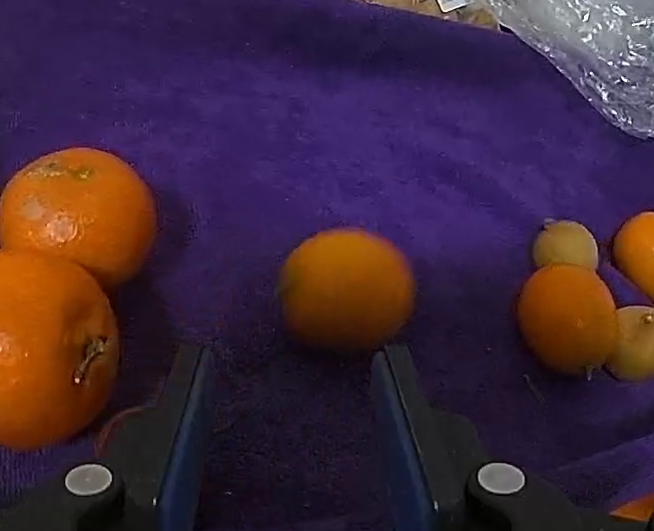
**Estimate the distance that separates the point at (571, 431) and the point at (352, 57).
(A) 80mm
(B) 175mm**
(B)

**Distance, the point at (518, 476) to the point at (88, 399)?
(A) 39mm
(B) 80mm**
(B)

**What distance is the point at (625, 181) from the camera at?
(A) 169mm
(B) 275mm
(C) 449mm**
(B)

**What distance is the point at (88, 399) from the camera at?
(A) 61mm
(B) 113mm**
(B)

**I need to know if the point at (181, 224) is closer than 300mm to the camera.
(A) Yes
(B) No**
(A)

